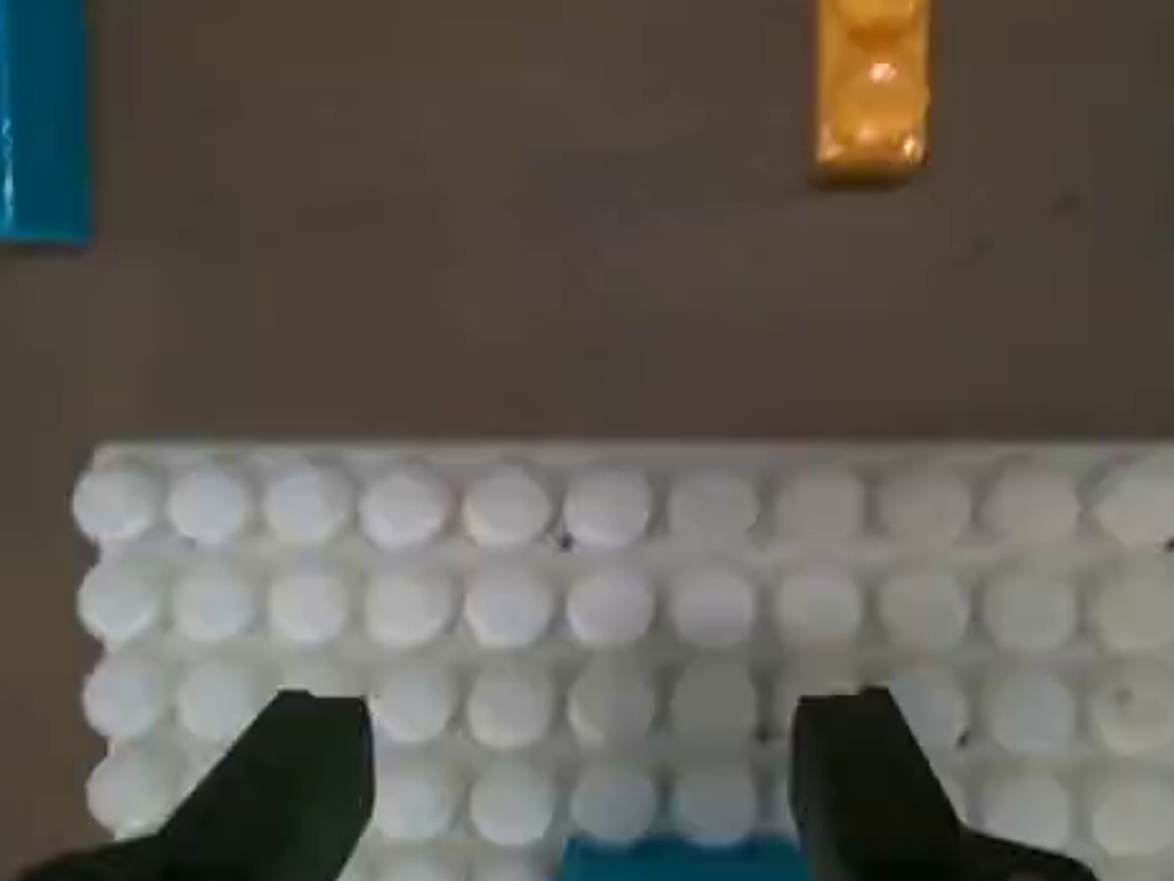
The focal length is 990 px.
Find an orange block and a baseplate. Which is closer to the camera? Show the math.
Orange block: pixel (874, 98), depth ≈ 26.9 cm
Baseplate: pixel (584, 632), depth ≈ 30.0 cm
Compare the depths: 26.9 < 30.0
Closer to the camera: orange block
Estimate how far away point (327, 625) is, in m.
0.306
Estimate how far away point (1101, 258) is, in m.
0.317
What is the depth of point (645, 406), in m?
0.330
